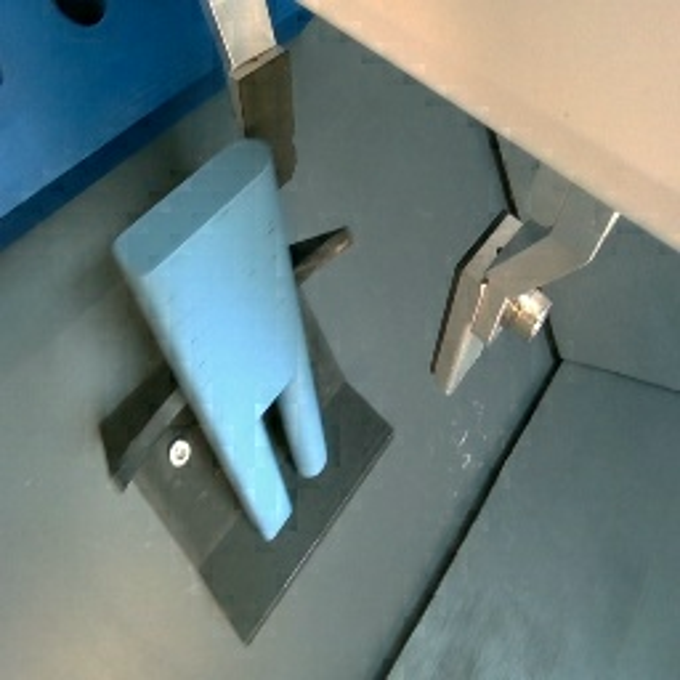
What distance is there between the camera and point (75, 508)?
195mm

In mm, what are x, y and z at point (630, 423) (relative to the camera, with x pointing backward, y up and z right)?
(-375, -58, 273)

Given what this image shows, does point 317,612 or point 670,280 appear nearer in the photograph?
point 317,612

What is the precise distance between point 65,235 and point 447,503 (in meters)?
0.292

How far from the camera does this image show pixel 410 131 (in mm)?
301

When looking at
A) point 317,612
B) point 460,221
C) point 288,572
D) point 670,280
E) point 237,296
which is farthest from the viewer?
point 670,280

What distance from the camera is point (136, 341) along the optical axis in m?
0.208

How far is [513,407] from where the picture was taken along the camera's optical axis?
0.376 metres

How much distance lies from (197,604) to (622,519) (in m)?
0.334

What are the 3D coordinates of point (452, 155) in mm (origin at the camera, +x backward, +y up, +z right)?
(-326, 109, 95)

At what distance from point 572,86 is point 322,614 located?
26.7cm

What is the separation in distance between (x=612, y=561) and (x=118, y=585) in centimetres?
35.3

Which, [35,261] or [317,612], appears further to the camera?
[317,612]

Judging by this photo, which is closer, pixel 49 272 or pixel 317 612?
pixel 49 272

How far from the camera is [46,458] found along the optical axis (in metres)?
0.189

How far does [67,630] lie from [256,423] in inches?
4.88

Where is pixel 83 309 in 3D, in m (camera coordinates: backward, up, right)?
(-0.195, 0.011, -0.118)

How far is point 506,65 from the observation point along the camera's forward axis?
0.237 feet

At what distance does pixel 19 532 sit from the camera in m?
0.184

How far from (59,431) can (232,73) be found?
14.8cm

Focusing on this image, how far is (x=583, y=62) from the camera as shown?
0.065 meters

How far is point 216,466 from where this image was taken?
224 millimetres

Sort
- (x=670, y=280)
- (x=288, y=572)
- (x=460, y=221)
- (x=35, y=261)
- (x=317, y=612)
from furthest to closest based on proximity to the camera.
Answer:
(x=670, y=280) → (x=460, y=221) → (x=317, y=612) → (x=288, y=572) → (x=35, y=261)
